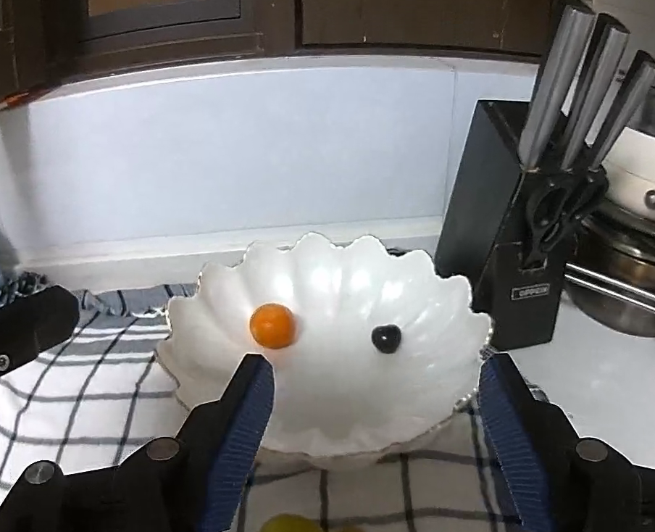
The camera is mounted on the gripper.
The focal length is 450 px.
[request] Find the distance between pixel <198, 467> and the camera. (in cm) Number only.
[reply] 7.8
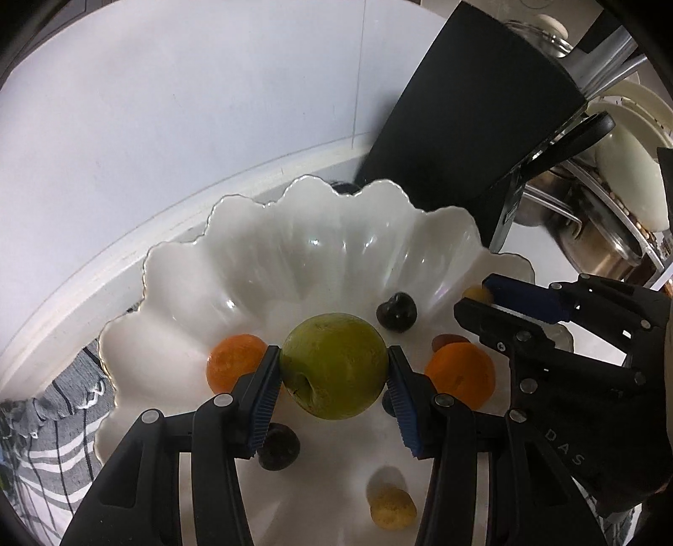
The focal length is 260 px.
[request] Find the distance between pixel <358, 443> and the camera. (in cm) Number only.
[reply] 13.9
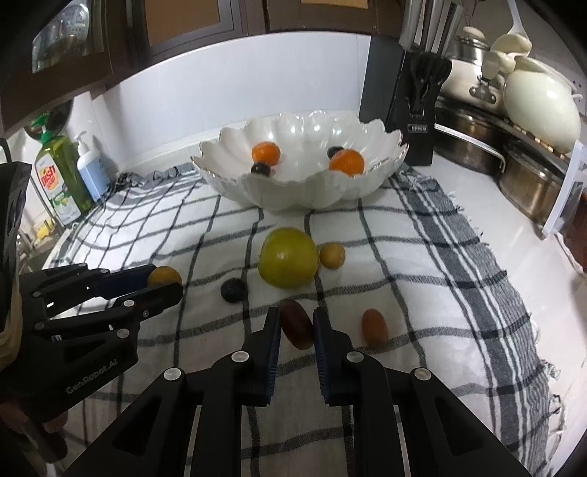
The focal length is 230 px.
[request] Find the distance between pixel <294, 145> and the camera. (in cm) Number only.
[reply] 37.0
